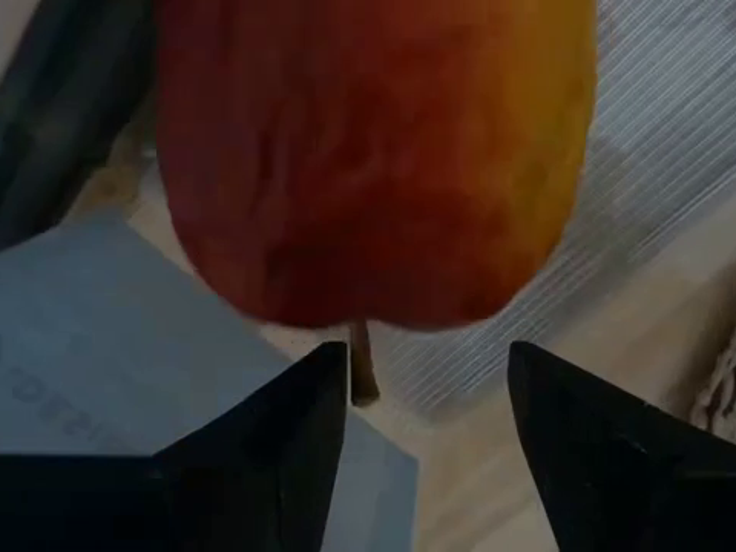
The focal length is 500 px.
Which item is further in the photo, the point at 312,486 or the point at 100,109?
the point at 100,109

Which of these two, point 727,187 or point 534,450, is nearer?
point 534,450

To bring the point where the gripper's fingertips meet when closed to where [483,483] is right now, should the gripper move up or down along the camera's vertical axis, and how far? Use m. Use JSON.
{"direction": "down", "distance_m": 0.047}

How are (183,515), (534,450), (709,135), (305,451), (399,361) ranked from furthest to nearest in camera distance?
(399,361) → (709,135) → (534,450) → (305,451) → (183,515)

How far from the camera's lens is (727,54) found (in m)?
0.105

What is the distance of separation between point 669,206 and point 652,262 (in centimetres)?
1.5

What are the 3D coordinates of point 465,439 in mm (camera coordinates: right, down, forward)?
(30, 50, 151)

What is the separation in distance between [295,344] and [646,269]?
9.8 cm

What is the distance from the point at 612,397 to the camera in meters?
0.074

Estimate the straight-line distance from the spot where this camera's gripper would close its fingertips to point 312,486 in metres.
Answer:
0.043

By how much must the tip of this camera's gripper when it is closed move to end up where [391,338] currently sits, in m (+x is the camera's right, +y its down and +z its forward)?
(-0.009, -0.003, 0.031)

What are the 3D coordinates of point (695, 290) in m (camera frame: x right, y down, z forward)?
(0.087, 0.004, 0.126)

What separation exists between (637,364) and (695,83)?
0.074m

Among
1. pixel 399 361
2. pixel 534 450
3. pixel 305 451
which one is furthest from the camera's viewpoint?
pixel 399 361

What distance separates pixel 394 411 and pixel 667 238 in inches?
3.50

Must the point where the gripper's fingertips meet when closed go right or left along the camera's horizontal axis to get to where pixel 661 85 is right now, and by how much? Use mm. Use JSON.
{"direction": "right", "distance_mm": 51}

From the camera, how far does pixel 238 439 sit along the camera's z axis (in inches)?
2.50

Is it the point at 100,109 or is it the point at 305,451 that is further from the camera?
the point at 100,109

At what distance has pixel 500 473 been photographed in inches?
6.07

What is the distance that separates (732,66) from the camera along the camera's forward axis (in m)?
0.106

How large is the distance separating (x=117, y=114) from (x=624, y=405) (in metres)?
0.124

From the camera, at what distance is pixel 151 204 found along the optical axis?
0.131 meters

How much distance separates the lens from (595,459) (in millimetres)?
69

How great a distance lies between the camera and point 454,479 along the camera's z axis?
15.7 cm

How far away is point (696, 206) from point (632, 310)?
1.21 inches

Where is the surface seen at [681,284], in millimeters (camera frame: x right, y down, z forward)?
(83, 2, 126)

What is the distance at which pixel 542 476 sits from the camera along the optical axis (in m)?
0.088
